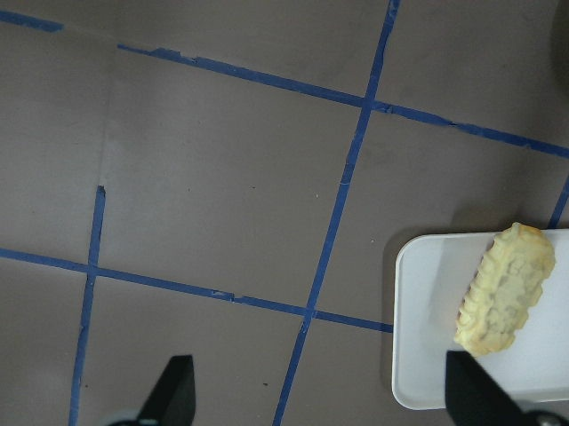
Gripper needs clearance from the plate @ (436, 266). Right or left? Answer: Left
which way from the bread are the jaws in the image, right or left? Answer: Left
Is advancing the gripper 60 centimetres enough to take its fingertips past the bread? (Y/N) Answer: Y
